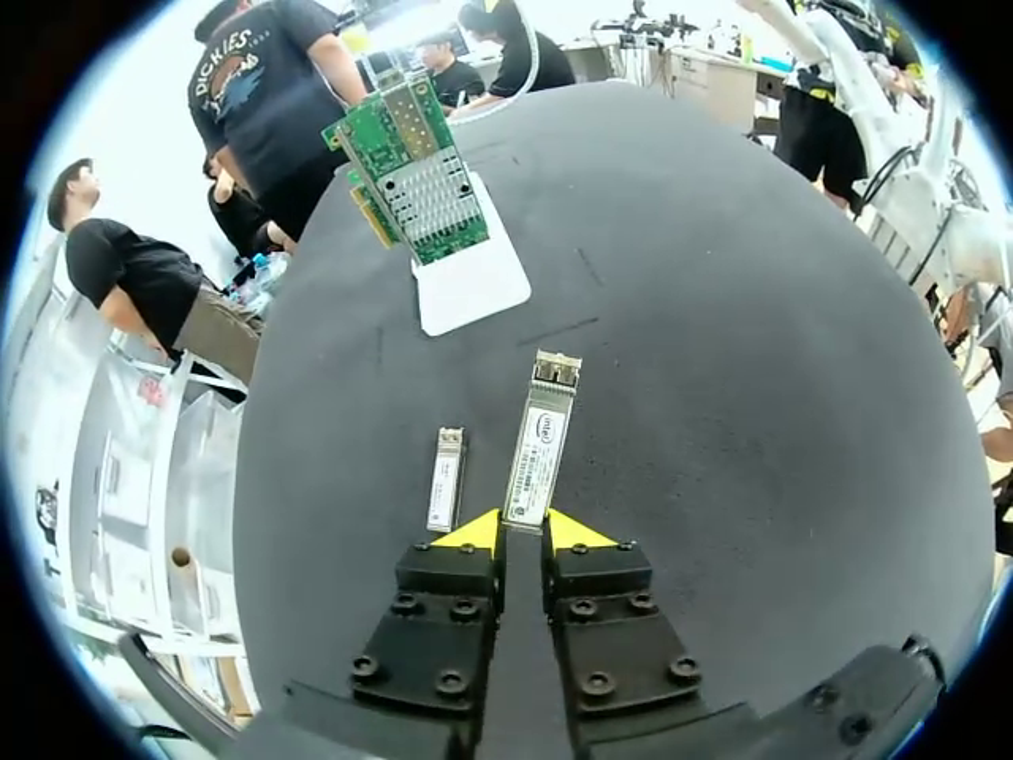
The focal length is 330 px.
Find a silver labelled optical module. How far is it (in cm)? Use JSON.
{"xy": [557, 372], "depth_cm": 10.2}
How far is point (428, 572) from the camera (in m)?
0.07
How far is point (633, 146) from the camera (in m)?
0.30
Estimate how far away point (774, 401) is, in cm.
14.8
